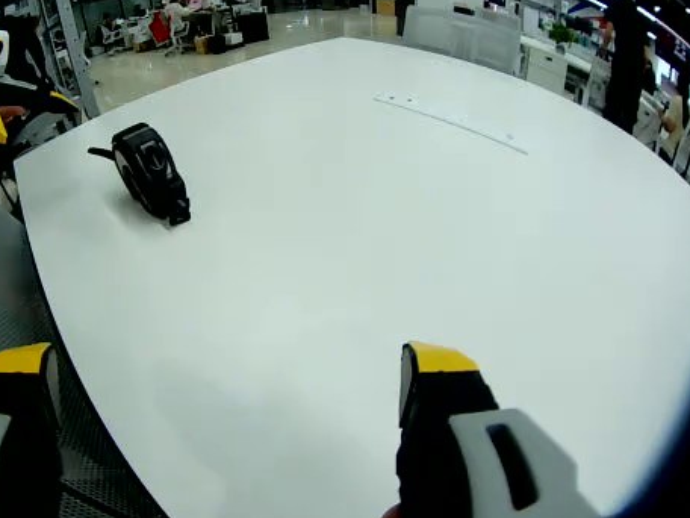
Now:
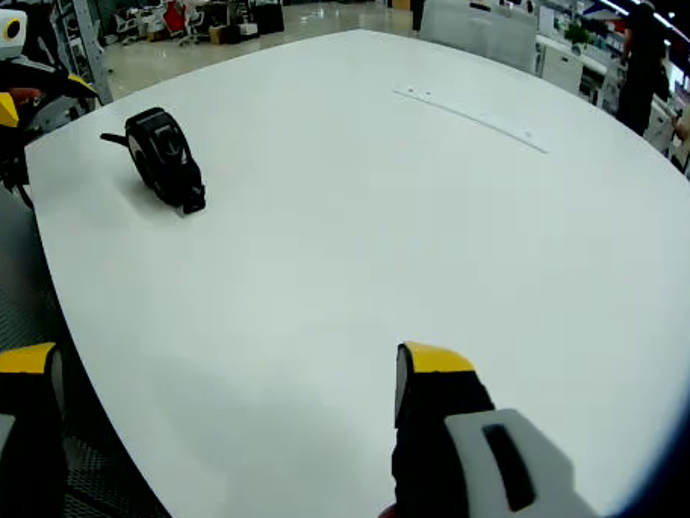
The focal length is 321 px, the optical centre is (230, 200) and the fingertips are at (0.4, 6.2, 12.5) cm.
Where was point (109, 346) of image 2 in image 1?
[102, 354]
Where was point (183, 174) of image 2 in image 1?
[169, 188]
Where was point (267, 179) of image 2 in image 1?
[251, 190]
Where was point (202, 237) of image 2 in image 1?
[190, 246]
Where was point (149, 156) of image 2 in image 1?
[135, 171]
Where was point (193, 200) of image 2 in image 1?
[179, 213]
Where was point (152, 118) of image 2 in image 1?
[137, 134]
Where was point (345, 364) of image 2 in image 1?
[336, 366]
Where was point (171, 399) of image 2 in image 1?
[165, 403]
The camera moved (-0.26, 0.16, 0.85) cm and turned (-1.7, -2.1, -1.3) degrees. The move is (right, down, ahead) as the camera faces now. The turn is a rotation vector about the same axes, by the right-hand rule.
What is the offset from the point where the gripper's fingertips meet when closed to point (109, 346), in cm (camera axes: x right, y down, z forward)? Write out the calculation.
In image 1: (102, 354)
Lens distortion: too large to triangulate
Estimated depth ~ 20.2 cm
Right of the camera ~ -8.7 cm
Down from the camera ~ 10.5 cm
Offset = (right, down, depth) - fingertips = (-8.7, 10.5, 20.2) - (0.4, 6.2, 12.5) = (-9.1, 4.3, 7.7) cm
Between the fingers? no
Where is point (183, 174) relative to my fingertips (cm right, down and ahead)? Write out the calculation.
In image 1: (169, 188)
Lens distortion: small
With the camera's turn undone = (169, 188) rotated by (1.7, 2.1, 1.3) degrees = (181, 177)
Shift in y = 177 - 174 = 3 px, too small to triangulate
Estimated depth ~ 30.1 cm
Right of the camera = (x - centre x) * depth / focal length = (183 - 230) * 30.1 / 321 = -4.4 cm
Down from the camera = (y - centre y) * depth / focal length = (174 - 200) * 30.1 / 321 = -2.4 cm
Offset = (right, down, depth) - fingertips = (-4.4, -2.4, 30.1) - (0.4, 6.2, 12.5) = (-4.8, -8.6, 17.6) cm
Between the fingers? no
